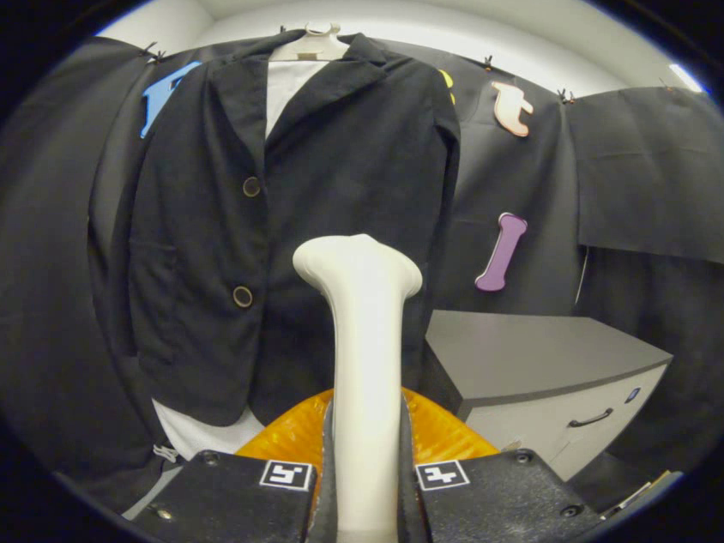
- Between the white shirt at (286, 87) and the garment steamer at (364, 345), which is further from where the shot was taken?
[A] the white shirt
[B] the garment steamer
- [A]
